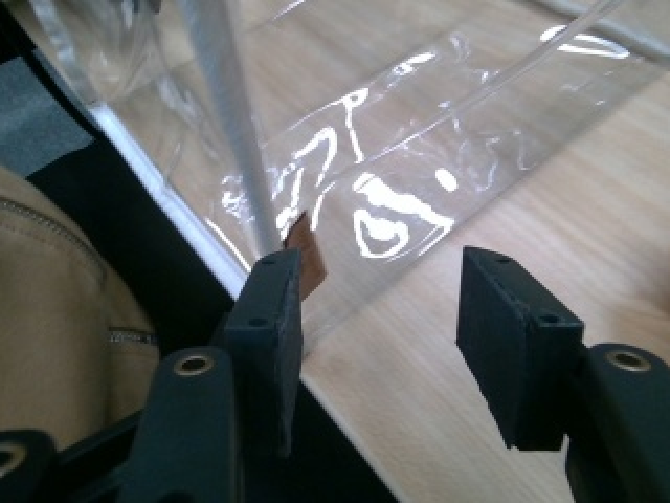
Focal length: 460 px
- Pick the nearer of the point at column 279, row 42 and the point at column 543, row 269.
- The point at column 543, row 269, it seems.
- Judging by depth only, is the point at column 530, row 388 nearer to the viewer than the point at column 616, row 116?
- yes
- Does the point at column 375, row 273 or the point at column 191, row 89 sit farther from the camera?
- Probably the point at column 191, row 89.
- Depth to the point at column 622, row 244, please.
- Depth: 18.3 centimetres.
